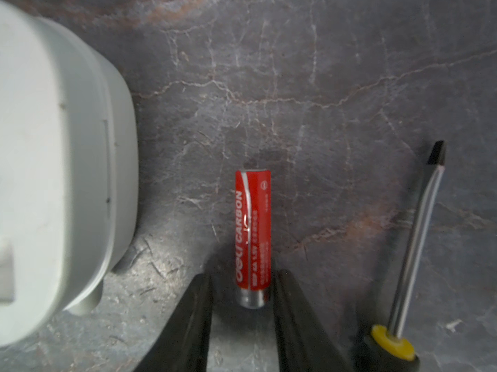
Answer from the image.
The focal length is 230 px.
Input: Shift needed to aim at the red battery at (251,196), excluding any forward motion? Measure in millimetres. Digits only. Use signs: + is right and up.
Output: [+2, +38]
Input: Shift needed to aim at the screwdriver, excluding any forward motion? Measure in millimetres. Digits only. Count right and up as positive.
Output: [+53, -10]
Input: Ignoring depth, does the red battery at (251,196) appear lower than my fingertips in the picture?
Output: no
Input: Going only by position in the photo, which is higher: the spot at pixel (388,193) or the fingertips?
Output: the spot at pixel (388,193)
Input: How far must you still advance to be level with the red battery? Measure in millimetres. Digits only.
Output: 9
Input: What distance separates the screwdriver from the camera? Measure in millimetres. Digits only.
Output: 84
